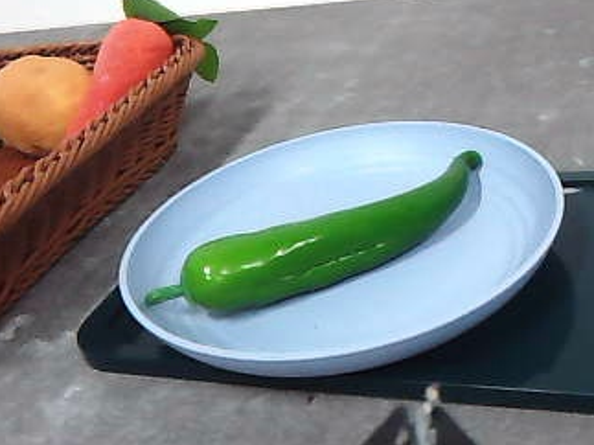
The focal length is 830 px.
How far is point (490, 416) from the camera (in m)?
0.302
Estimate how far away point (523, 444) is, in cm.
28.8
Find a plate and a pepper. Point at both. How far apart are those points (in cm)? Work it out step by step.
Plate: at (379, 317), depth: about 35.0 cm
Pepper: at (258, 269), depth: about 35.1 cm
Offset across the image: about 5.5 cm
Depth offset = 35.1 - 35.0 = 0.1 cm
Straight-line distance = sqrt(offset across the image^2 + depth offset^2) = sqrt(5.5^2 + 0.1^2) = 5.5 cm
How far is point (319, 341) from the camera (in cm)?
34.2
